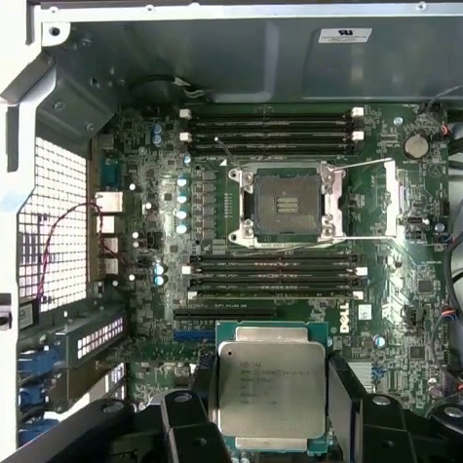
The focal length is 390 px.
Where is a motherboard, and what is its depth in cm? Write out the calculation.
Pixel: (284, 212)
Endpoints: (102, 254), (440, 259)
Size in the image = √((440 − 102)² + (259 − 254)²) = 338 px
Real size ≈ 29.5 cm
Depth = focal length × real size ÷ size in the image = 390 × 29.5 ÷ 338 = 34.0 cm
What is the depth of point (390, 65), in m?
0.275
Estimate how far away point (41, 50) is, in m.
0.199
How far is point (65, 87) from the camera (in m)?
0.228
